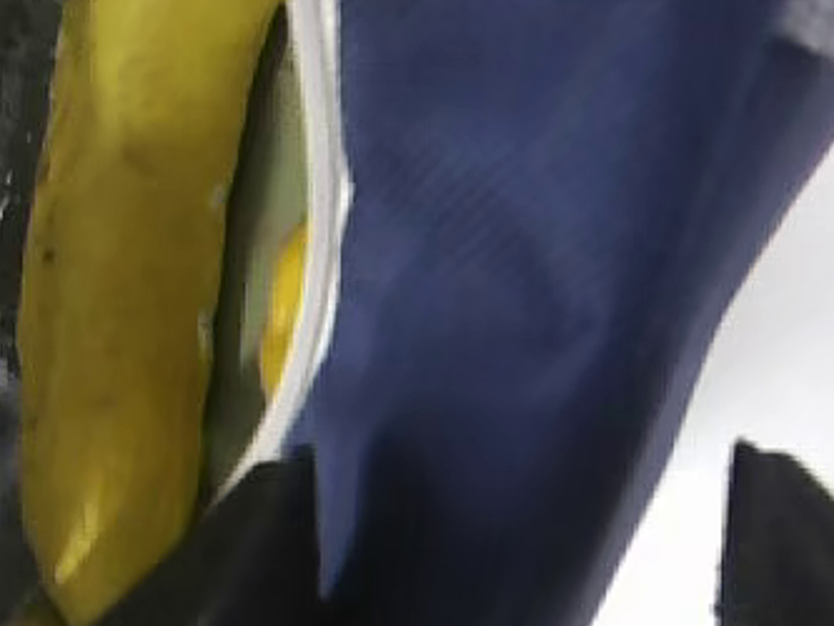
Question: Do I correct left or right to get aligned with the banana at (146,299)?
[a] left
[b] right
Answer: [a] left

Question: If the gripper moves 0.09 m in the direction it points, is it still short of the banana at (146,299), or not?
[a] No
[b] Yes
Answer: [b] Yes

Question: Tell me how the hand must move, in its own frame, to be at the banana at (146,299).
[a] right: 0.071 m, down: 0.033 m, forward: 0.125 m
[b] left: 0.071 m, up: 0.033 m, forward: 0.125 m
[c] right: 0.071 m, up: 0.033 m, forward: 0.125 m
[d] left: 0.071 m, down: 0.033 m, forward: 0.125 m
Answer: [d] left: 0.071 m, down: 0.033 m, forward: 0.125 m

